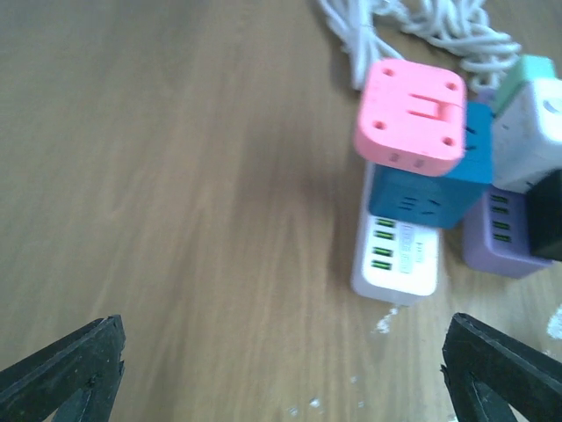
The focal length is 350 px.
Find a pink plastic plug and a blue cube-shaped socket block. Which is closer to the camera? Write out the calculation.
Pink plastic plug: pixel (413, 109), depth ≈ 18.3 cm
Blue cube-shaped socket block: pixel (408, 197), depth ≈ 21.1 cm
Depths: 18.3 < 21.1
Answer: pink plastic plug
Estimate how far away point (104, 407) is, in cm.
8.5
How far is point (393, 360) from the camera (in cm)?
23.1
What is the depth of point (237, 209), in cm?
27.7
